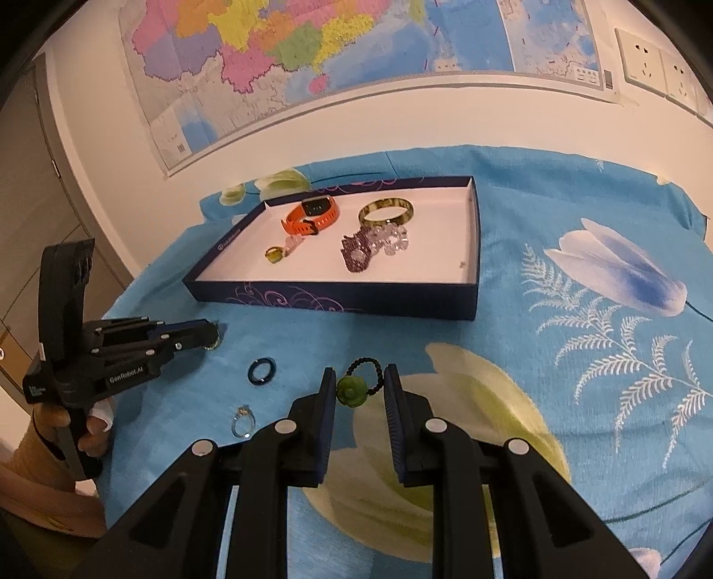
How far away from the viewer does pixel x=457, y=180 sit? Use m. Roughly 0.268 metres.
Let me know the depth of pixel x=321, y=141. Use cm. I'd say 38.0 centimetres.
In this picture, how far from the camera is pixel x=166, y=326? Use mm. Its depth is about 192 millimetres.
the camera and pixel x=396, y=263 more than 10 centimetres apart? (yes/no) Yes.
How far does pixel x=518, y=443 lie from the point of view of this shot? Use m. Looks like 0.064 metres.
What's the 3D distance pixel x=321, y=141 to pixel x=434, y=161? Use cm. Just about 18.5 centimetres.
